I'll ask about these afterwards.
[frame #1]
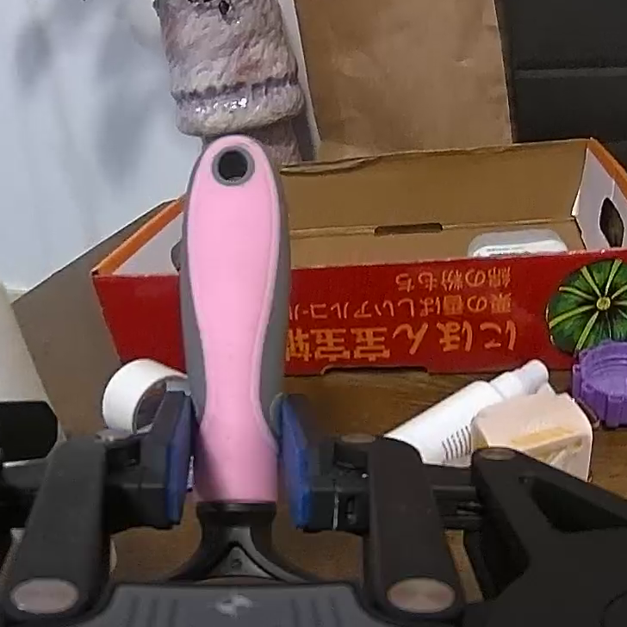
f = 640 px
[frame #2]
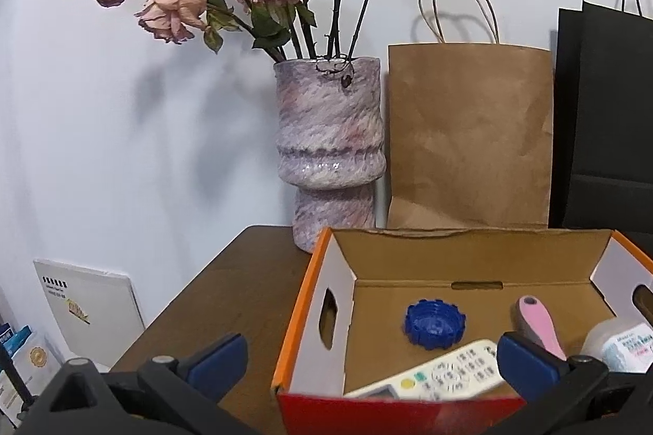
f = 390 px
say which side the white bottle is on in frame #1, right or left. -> Right
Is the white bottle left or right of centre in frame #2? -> Right
